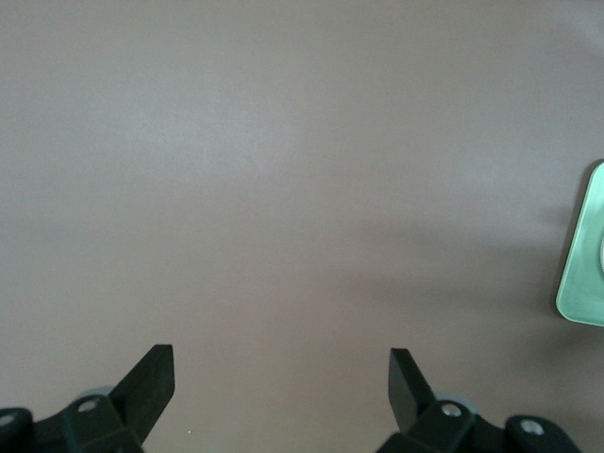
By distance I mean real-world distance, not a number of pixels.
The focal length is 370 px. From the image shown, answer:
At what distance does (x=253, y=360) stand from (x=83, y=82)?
535mm

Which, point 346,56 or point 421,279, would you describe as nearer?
point 346,56

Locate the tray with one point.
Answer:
(585,256)

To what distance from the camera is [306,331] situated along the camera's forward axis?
0.62 m

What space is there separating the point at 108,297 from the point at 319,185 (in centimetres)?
40.9

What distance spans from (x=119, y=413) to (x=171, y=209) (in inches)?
20.58

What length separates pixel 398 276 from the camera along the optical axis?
0.60 m

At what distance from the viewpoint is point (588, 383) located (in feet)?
2.01

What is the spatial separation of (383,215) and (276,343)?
11.06 inches

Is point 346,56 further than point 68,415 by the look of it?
Yes

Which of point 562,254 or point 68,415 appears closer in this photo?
point 68,415

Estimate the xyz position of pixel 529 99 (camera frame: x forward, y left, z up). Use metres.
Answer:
(0.560, -0.348, 0.202)

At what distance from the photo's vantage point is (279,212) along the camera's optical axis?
59.6cm

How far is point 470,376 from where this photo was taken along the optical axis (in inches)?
24.34

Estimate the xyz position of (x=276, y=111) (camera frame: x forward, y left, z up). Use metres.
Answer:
(0.576, 0.046, 0.187)

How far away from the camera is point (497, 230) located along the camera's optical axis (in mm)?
587

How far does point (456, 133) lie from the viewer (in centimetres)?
57.0

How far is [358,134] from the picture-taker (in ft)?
1.89
